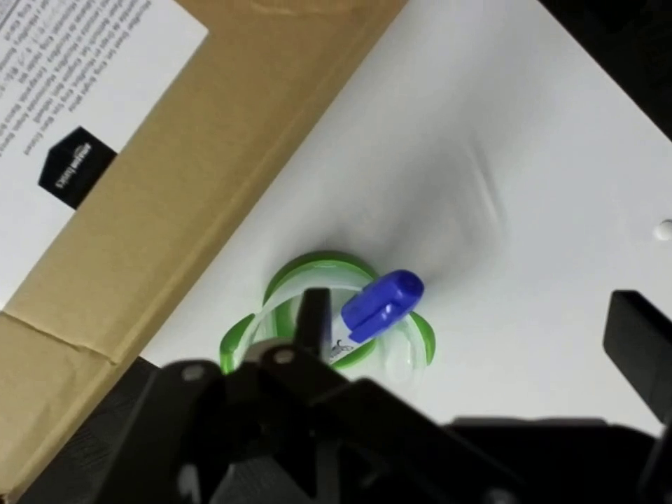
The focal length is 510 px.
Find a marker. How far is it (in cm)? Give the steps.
Pixel: (378, 309)
Edges: (358, 294), (384, 331)
Apparent span = sqrt((384 - 358)^2 + (331 - 294)^2) = 45 px
Actual span ≈ 1.9 cm
Depth = focal length * actual span / apparent span = 510 * 1.9 / 45 = 21.5 cm
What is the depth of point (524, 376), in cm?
34.4
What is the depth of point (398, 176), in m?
0.293
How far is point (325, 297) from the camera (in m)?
0.145
